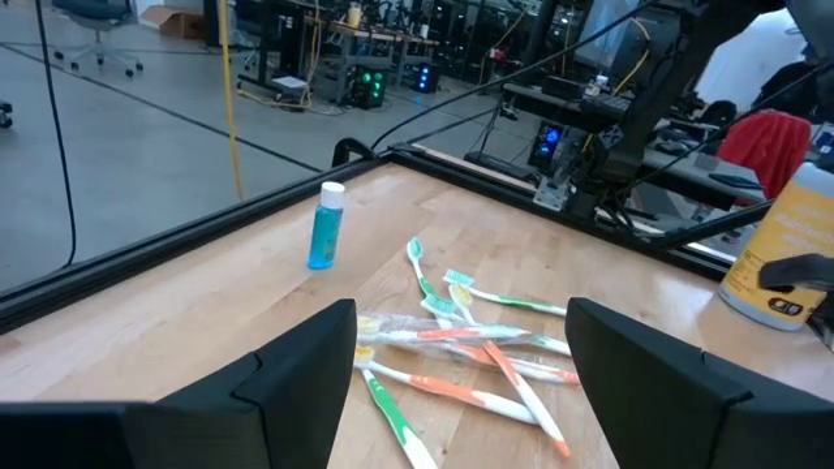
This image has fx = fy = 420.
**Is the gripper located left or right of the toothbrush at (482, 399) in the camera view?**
left

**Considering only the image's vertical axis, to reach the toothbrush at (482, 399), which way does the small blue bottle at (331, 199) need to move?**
down

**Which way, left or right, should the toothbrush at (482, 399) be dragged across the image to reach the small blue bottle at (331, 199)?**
left

